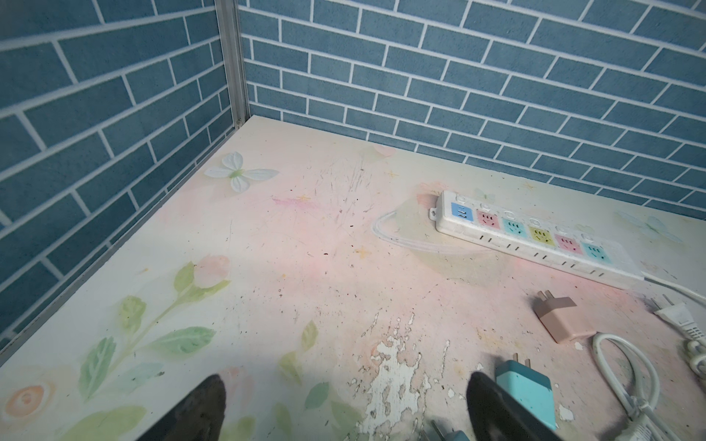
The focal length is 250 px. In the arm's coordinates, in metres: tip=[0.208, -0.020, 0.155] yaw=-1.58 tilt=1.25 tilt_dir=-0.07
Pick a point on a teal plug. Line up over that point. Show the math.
Teal plug: pixel (523, 382)
Going straight down, the gripper lands at: (311, 438)
Offset right in the picture ~ 0.194 m
Offset up in the picture ~ 0.040 m
Picture right, in the arm's axes = (cos(yaw), sin(yaw)) = (cos(-1.58), sin(-1.58)) = (-0.009, -1.000)
Picture up, in the arm's axes = (-sin(yaw), cos(yaw)) = (1.000, -0.009)
Move = offset right * picture right + offset up * picture up = 0.194 * (-0.009, -1.000) + 0.040 * (1.000, -0.009) = (0.038, -0.194) m
Target = tip + move = (0.208, -0.020) + (0.038, -0.194) = (0.246, -0.214) m
Distance to move = sqrt(0.038**2 + (-0.194)**2) = 0.198 m
Lined up before moving (within 0.02 m)? 0.198 >= 0.02, so no
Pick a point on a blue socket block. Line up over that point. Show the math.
Blue socket block: pixel (459, 210)
Going straight down, the gripper lands at: (311, 438)
Offset right in the picture ~ 0.209 m
Offset up in the picture ~ 0.271 m
Picture right, in the arm's axes = (cos(yaw), sin(yaw)) = (cos(-1.58), sin(-1.58)) = (-0.009, -1.000)
Picture up, in the arm's axes = (-sin(yaw), cos(yaw)) = (1.000, -0.009)
Move = offset right * picture right + offset up * picture up = 0.209 * (-0.009, -1.000) + 0.271 * (1.000, -0.009) = (0.269, -0.211) m
Target = tip + move = (0.208, -0.020) + (0.269, -0.211) = (0.477, -0.231) m
Distance to move = sqrt(0.269**2 + (-0.211)**2) = 0.342 m
Lined up before moving (within 0.02 m)? 0.342 >= 0.02, so no
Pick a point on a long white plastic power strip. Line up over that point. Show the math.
Long white plastic power strip: pixel (555, 245)
Going straight down, the gripper lands at: (311, 438)
Offset right in the picture ~ 0.344 m
Offset up in the picture ~ 0.218 m
Picture right, in the arm's axes = (cos(yaw), sin(yaw)) = (cos(-1.58), sin(-1.58)) = (-0.009, -1.000)
Picture up, in the arm's axes = (-sin(yaw), cos(yaw)) = (1.000, -0.009)
Move = offset right * picture right + offset up * picture up = 0.344 * (-0.009, -1.000) + 0.218 * (1.000, -0.009) = (0.215, -0.346) m
Target = tip + move = (0.208, -0.020) + (0.215, -0.346) = (0.423, -0.366) m
Distance to move = sqrt(0.215**2 + (-0.346)**2) = 0.407 m
Lined up before moving (within 0.02 m)? 0.407 >= 0.02, so no
